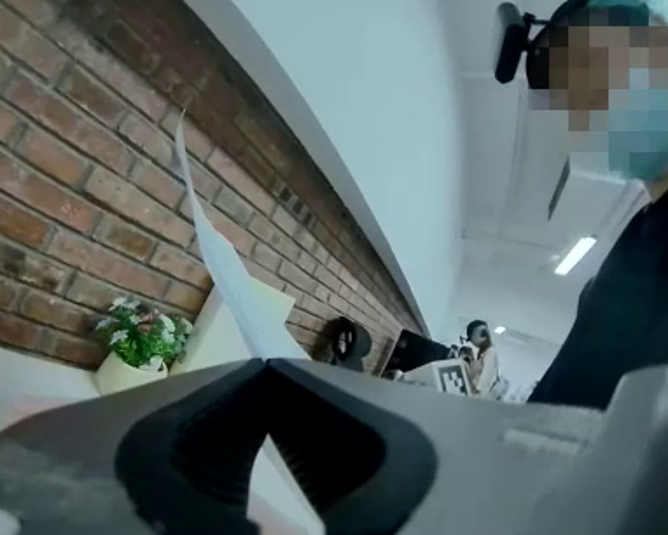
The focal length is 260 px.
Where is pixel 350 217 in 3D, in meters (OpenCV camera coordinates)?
(0.067, -0.189, 1.019)

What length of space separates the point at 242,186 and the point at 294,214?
211 millimetres

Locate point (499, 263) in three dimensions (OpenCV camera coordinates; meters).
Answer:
(2.513, -0.006, 3.957)

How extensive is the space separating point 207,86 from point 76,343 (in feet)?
1.825

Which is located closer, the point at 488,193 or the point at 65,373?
the point at 65,373

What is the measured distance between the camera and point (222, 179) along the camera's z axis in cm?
50.1

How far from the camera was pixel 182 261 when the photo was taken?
47.6 cm

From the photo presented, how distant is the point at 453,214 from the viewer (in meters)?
2.356

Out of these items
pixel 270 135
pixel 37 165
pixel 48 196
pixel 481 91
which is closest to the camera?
pixel 37 165

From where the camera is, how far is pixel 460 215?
2.823 meters

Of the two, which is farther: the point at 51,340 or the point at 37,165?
the point at 51,340

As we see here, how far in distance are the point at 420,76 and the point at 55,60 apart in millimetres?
1185

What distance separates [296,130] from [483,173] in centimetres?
255.4

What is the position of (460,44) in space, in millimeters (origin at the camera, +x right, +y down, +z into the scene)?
(939, -1393, 1385)

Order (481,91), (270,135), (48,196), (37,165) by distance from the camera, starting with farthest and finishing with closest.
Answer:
(481,91), (270,135), (48,196), (37,165)

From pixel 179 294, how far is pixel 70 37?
1.698 feet

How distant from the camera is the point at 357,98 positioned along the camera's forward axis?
0.588 m

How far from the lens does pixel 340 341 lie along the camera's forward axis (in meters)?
1.154

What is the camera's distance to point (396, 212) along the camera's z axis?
102.1 cm

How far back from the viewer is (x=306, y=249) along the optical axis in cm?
83.5

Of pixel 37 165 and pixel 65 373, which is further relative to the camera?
pixel 65 373

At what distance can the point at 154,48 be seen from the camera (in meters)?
0.282

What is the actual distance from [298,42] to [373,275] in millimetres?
1142
